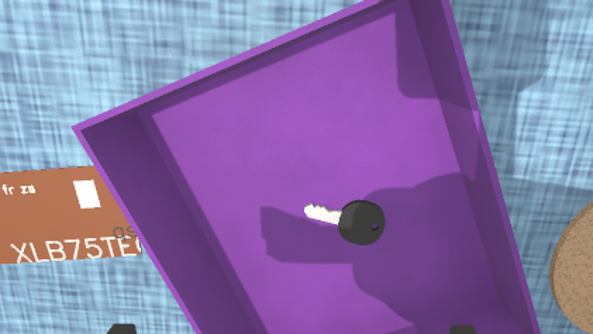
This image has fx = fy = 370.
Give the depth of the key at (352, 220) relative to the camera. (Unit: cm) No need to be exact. 19 cm
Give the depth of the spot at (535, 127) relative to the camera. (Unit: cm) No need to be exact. 18 cm
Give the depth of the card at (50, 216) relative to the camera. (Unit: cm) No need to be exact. 21 cm
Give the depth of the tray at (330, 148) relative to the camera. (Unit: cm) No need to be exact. 18 cm
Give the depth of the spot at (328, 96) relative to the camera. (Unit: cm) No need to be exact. 18 cm
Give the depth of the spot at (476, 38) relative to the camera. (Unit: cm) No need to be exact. 17 cm
